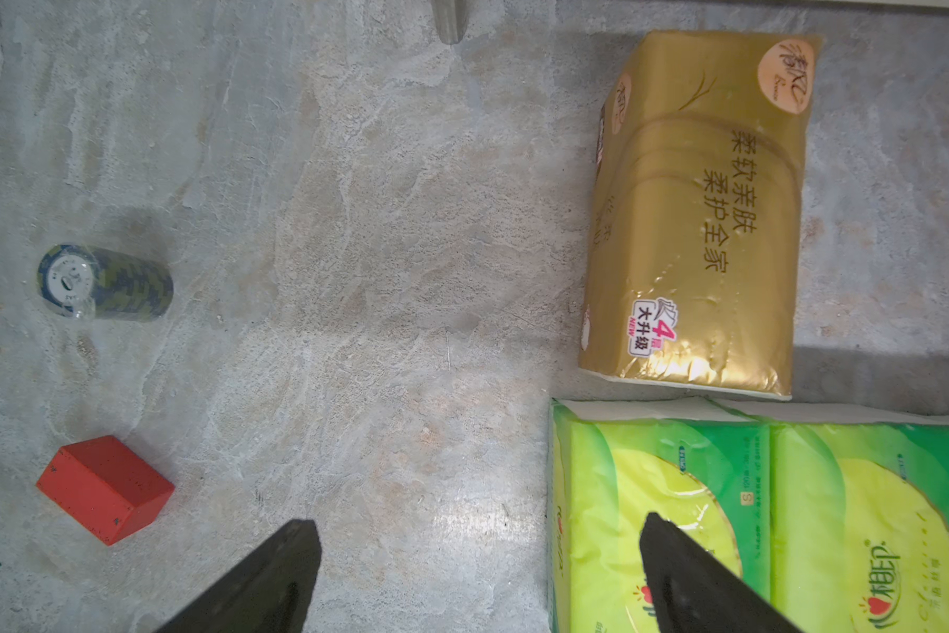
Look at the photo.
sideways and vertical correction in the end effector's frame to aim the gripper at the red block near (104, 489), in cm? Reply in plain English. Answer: To line the gripper up with the red block near (104, 489) in its own frame, it should move 22.4 centimetres to the left and 8.5 centimetres down.
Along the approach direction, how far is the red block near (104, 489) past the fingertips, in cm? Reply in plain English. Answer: The axial distance from the jaws to the red block near (104, 489) is 8.4 centimetres.
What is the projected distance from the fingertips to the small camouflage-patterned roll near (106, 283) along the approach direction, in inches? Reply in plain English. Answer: Along the tool axis, the small camouflage-patterned roll near (106, 283) sits beyond the tool tip by 4.9 inches.
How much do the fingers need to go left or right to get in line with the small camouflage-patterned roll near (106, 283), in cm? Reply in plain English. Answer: The side-to-side move that centers the gripper on the small camouflage-patterned roll near (106, 283) is 21.0 centimetres to the left.
